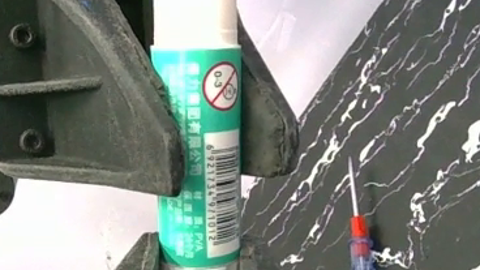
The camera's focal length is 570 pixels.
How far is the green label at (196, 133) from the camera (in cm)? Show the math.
True size ≈ 4.5 cm
Opposite edges: (196, 50), (196, 268)
Apparent size = 268 − 50 = 218 px
Depth = focal length × true size / apparent size = 570 × 4.5 / 218 = 11.8 cm
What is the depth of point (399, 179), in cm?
54.0
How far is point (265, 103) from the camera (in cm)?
12.3
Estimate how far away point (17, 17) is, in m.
0.159
